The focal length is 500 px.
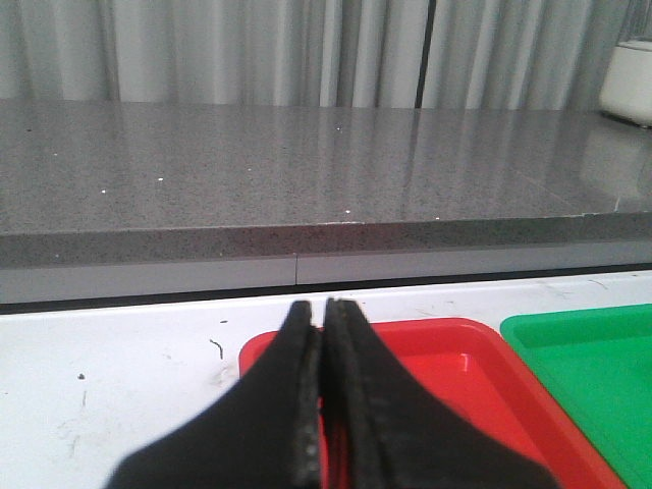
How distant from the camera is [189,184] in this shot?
0.676 m

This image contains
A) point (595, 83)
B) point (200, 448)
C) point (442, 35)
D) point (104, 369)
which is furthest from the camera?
point (595, 83)

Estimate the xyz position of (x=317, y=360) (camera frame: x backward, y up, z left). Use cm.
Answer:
(-10.5, -2.9, 0.2)

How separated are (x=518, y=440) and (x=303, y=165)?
1.616 ft

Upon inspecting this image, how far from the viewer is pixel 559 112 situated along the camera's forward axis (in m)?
1.315

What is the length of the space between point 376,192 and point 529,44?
783mm

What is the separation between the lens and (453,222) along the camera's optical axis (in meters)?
0.619

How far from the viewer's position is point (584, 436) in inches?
15.40

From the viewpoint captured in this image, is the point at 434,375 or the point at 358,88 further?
the point at 358,88

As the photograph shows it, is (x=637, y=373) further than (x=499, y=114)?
No

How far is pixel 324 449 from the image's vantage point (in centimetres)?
12.8

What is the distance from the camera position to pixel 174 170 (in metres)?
0.729

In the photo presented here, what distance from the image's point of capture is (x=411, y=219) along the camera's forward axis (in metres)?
0.613

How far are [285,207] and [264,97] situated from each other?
2.082 ft

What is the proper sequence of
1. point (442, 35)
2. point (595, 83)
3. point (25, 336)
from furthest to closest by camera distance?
point (595, 83)
point (442, 35)
point (25, 336)

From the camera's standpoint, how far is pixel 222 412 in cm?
7.2

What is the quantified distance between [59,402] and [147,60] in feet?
2.720

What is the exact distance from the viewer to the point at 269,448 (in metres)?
0.063

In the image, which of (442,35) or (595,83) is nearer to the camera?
(442,35)

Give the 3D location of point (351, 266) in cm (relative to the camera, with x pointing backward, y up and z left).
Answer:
(-62.9, -5.6, -3.2)

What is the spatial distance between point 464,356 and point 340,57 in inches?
33.82

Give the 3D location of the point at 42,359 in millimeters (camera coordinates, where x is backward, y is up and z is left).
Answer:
(-491, -134, 278)

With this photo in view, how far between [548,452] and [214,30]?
987 millimetres
